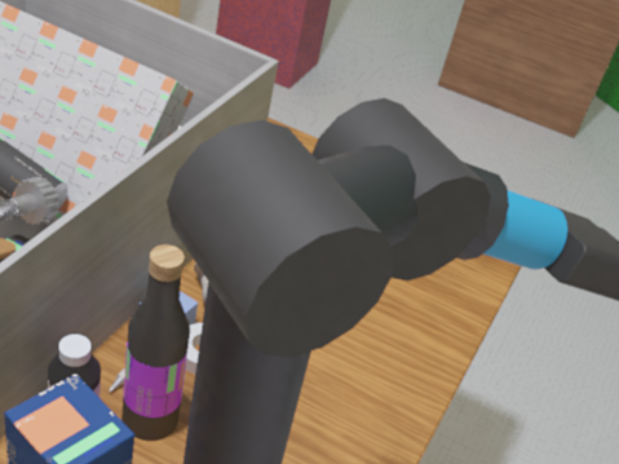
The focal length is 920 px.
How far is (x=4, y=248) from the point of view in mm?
984

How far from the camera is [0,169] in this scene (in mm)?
968

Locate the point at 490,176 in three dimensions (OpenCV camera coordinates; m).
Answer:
(0.123, -0.037, 0.642)

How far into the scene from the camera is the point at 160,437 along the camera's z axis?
934mm

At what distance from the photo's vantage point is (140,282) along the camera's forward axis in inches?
41.18

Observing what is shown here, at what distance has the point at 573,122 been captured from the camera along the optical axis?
110.18 inches

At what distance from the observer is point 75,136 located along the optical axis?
1.024 metres

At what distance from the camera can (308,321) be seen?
461mm

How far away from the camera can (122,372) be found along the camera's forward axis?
98.1cm

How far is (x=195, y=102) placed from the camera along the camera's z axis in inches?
48.07
